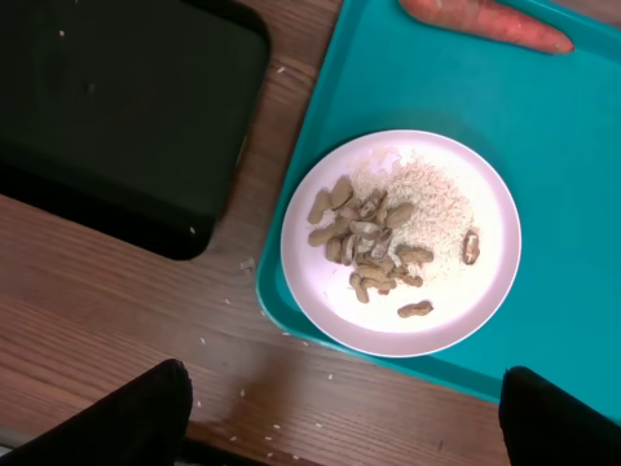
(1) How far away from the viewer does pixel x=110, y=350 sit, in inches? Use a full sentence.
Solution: From the viewpoint of this photo, pixel x=110, y=350 is 15.9 in away.
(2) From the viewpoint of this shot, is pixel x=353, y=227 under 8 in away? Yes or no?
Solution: no
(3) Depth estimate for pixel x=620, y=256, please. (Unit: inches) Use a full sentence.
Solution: The distance from the camera to pixel x=620, y=256 is 12.7 in.
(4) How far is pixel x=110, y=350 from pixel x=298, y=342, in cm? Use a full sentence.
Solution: The distance from pixel x=110, y=350 to pixel x=298, y=342 is 17.5 cm.
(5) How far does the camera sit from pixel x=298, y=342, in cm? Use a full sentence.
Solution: The distance between the lens and pixel x=298, y=342 is 38.0 cm.
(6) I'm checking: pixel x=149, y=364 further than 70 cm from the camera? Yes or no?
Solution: no
